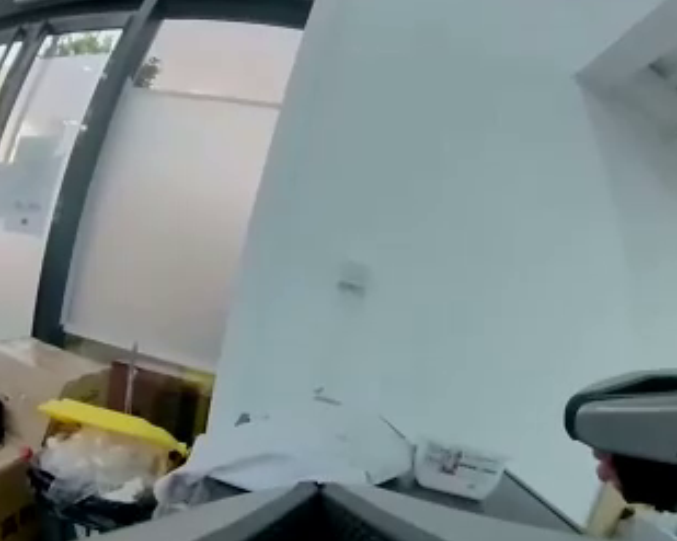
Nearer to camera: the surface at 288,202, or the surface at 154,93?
the surface at 288,202
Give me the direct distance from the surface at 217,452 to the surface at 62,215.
1.51 metres
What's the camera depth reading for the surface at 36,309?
1.20 metres
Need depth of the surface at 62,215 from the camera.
1.27 metres
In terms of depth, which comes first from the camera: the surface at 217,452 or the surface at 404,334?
the surface at 217,452
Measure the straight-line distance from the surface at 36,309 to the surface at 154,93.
1.19 metres
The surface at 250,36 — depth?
1.55 metres
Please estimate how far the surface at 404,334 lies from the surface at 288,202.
0.58 metres
